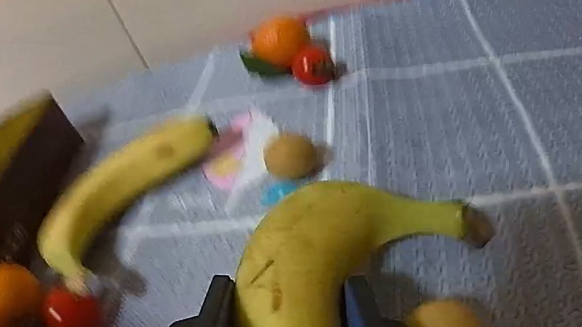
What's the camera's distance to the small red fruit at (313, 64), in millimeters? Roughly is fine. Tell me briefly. About 239 mm.
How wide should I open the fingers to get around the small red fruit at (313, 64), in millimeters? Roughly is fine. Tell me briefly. I'd put it at 26 mm.
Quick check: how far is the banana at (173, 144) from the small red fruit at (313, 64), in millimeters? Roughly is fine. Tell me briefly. Around 96 mm, point to point.
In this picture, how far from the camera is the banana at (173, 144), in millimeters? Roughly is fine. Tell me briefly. 220 mm from the camera.
